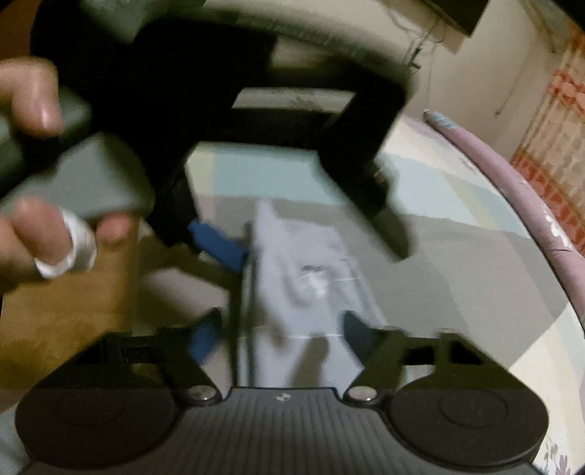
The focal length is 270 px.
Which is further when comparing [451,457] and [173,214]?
[173,214]

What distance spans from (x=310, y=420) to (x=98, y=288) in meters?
0.188

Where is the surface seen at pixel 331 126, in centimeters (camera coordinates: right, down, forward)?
(1.7, -4.4, 8.9)

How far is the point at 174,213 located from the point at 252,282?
0.265 ft

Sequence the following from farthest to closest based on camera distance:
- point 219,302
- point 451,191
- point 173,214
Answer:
point 451,191, point 219,302, point 173,214

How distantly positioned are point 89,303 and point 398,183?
0.527m

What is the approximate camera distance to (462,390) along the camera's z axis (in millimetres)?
50

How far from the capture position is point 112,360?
6.4cm

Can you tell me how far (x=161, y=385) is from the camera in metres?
0.057

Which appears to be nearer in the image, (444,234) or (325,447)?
(325,447)

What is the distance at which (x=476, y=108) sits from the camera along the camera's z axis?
1.666 m

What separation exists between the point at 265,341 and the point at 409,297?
184 millimetres

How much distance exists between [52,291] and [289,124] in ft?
0.664

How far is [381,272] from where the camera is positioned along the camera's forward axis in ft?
0.965

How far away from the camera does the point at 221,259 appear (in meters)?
0.197

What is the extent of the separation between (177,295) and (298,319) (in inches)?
3.66

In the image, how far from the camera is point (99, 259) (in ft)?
0.603

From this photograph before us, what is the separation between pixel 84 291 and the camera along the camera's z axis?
163mm

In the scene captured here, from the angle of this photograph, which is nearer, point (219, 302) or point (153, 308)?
point (153, 308)

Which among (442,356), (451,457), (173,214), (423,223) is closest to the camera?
(451,457)

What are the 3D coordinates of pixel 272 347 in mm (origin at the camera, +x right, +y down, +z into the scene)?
(-8, 67, 183)

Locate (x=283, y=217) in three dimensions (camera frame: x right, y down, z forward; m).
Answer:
(-0.001, -0.037, 0.296)

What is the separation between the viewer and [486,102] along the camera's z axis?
1.618 metres
